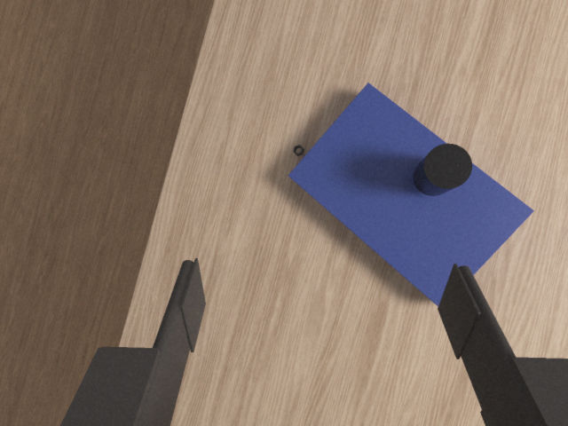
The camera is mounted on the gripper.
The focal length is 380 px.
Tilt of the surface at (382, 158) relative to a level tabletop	0°
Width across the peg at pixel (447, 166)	3cm
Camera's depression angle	79°
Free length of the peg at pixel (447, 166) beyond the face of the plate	6cm
